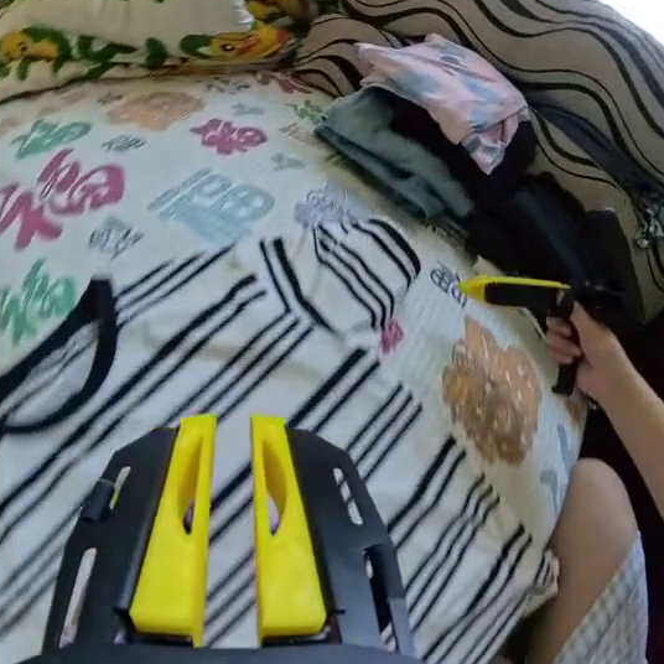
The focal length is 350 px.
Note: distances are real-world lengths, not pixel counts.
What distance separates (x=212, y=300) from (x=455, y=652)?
57.5 cm

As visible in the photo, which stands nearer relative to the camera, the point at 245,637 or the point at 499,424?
the point at 245,637

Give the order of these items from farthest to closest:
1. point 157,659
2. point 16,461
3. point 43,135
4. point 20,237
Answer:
point 43,135 > point 20,237 > point 16,461 > point 157,659

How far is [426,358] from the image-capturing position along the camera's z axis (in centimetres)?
51.9

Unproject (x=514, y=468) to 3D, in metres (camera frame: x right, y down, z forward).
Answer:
(0.290, 0.188, 0.481)

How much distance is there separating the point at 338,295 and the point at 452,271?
254 millimetres

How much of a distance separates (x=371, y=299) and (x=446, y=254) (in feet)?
0.748

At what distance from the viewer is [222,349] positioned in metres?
0.422

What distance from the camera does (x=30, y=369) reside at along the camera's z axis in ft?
1.051

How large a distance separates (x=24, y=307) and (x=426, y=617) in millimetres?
679

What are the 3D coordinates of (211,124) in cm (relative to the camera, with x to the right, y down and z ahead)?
(-23.3, -47.8, 69.1)

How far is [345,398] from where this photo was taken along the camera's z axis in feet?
1.439

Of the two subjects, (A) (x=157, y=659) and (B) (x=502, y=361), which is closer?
(A) (x=157, y=659)

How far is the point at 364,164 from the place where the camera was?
0.697m

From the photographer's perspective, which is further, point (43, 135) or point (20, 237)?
point (43, 135)

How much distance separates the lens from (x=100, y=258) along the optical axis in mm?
434

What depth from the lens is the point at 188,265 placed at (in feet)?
1.545

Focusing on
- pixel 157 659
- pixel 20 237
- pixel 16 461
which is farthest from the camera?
pixel 20 237

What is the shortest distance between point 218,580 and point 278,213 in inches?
21.43

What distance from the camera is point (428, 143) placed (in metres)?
0.661

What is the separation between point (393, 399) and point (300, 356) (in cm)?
13.6

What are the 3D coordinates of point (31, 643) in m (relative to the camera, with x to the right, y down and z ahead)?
(-0.314, 0.336, 0.172)

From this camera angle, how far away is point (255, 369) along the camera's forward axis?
42.2 centimetres
